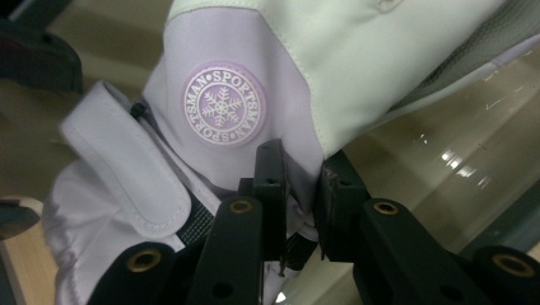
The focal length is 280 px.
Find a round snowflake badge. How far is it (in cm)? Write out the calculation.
Pixel: (223, 97)
Edges: (224, 62), (224, 144)
Apparent size = 144 − 62 = 82 px
True size ≈ 2.4 cm
Distance = focal length × true size ÷ apparent size = 280 × 2.4 ÷ 82 = 8.2 cm
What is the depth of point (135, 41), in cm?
16.9
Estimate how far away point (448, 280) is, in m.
0.05
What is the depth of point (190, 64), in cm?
8.1
